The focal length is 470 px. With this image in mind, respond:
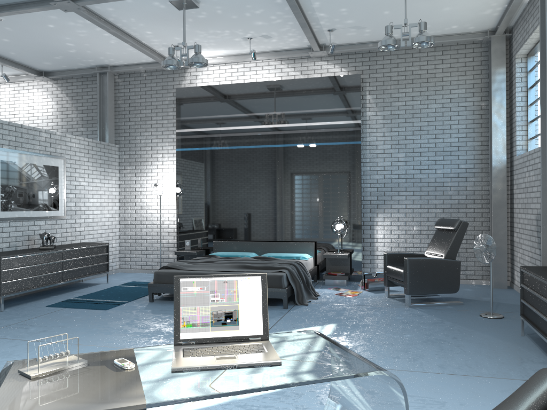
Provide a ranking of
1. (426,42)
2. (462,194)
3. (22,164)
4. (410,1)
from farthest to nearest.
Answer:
1. (462,194)
2. (22,164)
3. (410,1)
4. (426,42)

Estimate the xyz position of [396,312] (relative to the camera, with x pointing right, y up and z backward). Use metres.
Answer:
(1.47, -1.29, -5.67)

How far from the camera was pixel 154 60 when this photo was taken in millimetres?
8368

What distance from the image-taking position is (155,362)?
1.72m

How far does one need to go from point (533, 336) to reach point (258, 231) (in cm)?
480

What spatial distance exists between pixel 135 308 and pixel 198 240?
111 inches

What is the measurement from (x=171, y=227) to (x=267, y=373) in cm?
765

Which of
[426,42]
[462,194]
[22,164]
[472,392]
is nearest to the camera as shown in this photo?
[472,392]

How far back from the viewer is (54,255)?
678cm

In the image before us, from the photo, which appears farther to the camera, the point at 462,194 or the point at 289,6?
the point at 462,194

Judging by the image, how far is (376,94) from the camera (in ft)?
26.4

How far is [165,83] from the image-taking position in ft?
29.7

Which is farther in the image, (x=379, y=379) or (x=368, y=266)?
(x=368, y=266)

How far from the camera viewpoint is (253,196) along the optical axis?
8.44 meters

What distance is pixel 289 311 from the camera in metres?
5.77

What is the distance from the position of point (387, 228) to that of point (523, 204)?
2.11 m

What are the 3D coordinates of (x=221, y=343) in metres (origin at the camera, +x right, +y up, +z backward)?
(-0.21, -0.55, -1.88)

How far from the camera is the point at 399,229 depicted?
794cm

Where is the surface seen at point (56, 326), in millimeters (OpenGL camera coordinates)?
(-2337, -1311, -5110)

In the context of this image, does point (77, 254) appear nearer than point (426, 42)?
No

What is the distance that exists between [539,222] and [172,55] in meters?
5.15

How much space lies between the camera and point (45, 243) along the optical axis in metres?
7.35

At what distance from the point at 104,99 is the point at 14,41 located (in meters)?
1.82
